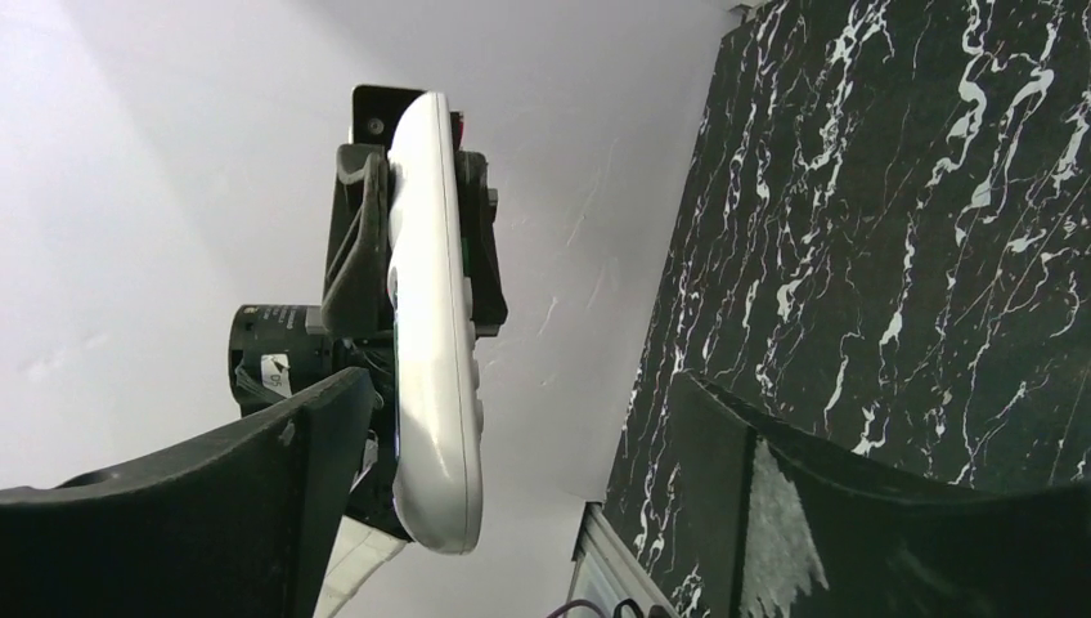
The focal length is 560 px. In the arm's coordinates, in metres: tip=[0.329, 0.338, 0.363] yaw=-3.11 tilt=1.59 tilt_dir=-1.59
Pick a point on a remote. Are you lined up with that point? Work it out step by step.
Remote: at (430, 374)
Spot straight below the gripper: (517, 380)
Error right in the image ≈ 0.007 m, ignoring height (the point only appears left of the landing spot because of the viewpoint)
Error up in the image ≈ -0.008 m
Image right, in the arm's axes = (cos(yaw), sin(yaw)) = (cos(-3.11), sin(-3.11)) = (-1.000, -0.032)
Image up, in the arm's axes = (-sin(yaw), cos(yaw)) = (0.032, -1.000)
Move = error right * image right + error up * image up = 0.007 * (-1.000, -0.032) + (-0.008) * (0.032, -1.000) = (-0.007, 0.008) m
Goal = tip + move = (0.329, 0.338) + (-0.007, 0.008) = (0.322, 0.346) m
Distance to move = sqrt((-0.007)^2 + 0.008^2) = 0.011 m
Lined up (within 0.02 m)? 0.011 < 0.02, so yes
